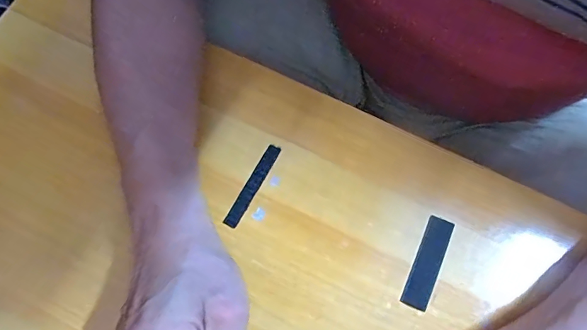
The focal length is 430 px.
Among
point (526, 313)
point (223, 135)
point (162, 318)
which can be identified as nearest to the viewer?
point (162, 318)

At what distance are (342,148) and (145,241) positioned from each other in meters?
0.17

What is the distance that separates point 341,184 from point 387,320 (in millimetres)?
107

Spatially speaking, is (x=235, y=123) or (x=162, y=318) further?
(x=235, y=123)

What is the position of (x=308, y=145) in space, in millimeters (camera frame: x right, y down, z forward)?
(12, -16, 348)

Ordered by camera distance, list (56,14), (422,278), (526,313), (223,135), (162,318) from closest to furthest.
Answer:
(162,318), (526,313), (422,278), (223,135), (56,14)

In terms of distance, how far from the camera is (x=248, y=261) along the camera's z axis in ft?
1.04

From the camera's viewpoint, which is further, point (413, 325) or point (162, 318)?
point (413, 325)

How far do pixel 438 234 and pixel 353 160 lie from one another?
0.286 ft

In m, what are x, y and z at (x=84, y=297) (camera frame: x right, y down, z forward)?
(-0.149, 0.095, 0.312)

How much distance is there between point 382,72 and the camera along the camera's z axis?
466 mm

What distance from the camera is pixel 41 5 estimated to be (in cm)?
41.0

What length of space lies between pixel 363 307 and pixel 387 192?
0.294 feet

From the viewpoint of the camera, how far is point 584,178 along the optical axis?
14.58 inches

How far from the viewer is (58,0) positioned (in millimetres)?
419

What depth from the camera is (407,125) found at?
18.56 inches

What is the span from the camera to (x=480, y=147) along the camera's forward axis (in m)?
0.43

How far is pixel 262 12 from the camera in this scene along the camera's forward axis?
43.8 centimetres

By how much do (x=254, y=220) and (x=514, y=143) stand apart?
0.26 m

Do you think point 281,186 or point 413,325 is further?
point 281,186

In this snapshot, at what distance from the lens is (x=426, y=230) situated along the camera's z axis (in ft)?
1.07

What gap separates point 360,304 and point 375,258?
1.39 inches

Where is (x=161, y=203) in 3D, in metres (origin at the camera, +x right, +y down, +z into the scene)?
(-0.081, 0.024, 0.269)
